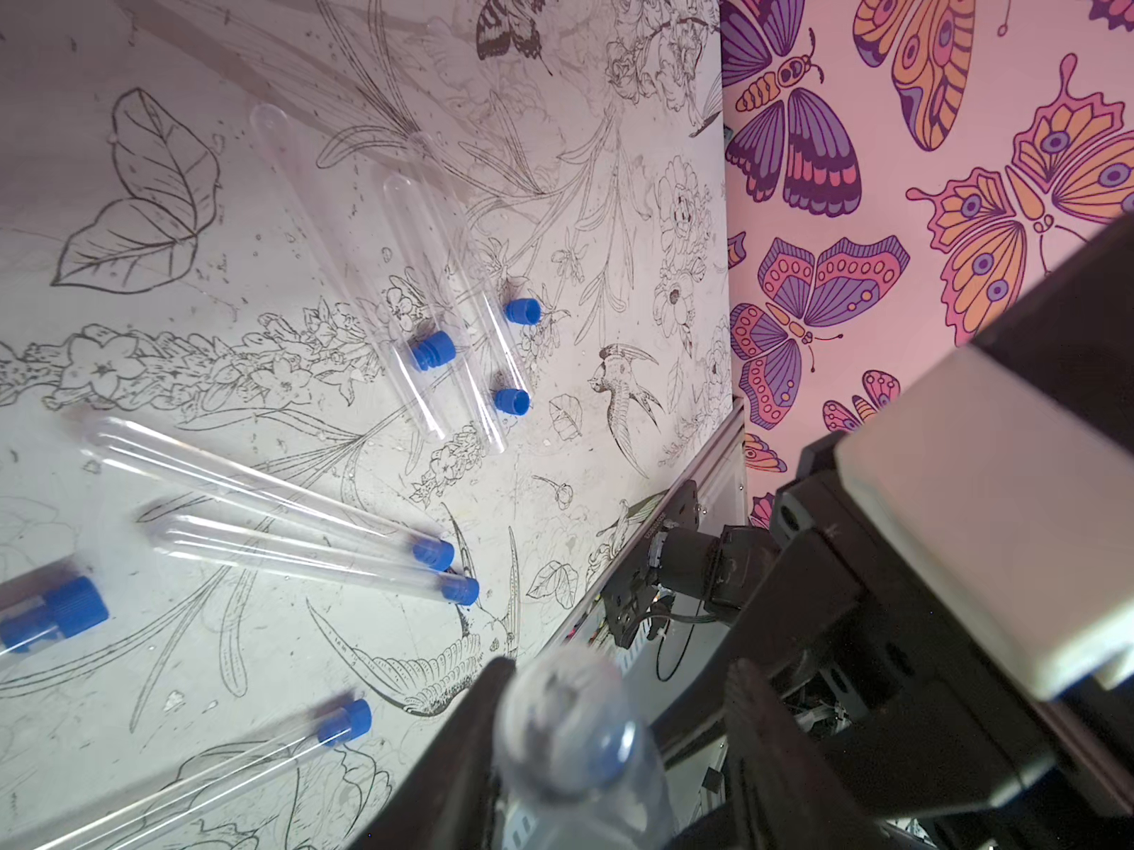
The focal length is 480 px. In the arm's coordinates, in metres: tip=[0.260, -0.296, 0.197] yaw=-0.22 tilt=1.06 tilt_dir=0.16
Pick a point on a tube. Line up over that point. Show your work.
Tube: at (193, 538)
Spot straight below the gripper: (228, 518)
Error right in the picture ≈ -0.011 m
Error up in the picture ≈ -0.004 m
Picture right, in the arm's axes = (cos(yaw), sin(yaw)) = (cos(-0.22), sin(-0.22)) = (0.976, -0.218)
Picture up, in the arm's axes = (-sin(yaw), cos(yaw)) = (0.218, 0.976)
Move = error right × picture right + error up × picture up = -0.011 × (0.976, -0.218) + (-0.004) × (0.218, 0.976) = (-0.012, -0.002) m
New position = tip + move = (0.260, -0.296) + (-0.012, -0.002) = (0.248, -0.298) m
Length of the move = √((-0.012)² + (-0.002)²) = 0.012 m
Lined up already (within 0.02 m)? 0.012 < 0.02, so yes
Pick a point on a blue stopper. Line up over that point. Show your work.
Blue stopper: at (524, 308)
Spot straight below the gripper: (228, 518)
Error right in the picture ≈ 0.151 m
Error up in the picture ≈ 0.084 m
Picture right, in the arm's axes = (cos(yaw), sin(yaw)) = (cos(-0.22), sin(-0.22)) = (0.976, -0.218)
Picture up, in the arm's axes = (-sin(yaw), cos(yaw)) = (0.218, 0.976)
Move = error right × picture right + error up × picture up = 0.151 × (0.976, -0.218) + 0.084 × (0.218, 0.976) = (0.166, 0.049) m
New position = tip + move = (0.260, -0.296) + (0.166, 0.049) = (0.426, -0.247) m
Length of the move = √(0.166² + 0.049²) = 0.173 m
Lined up already (within 0.02 m)? 0.173 ≥ 0.02, so no
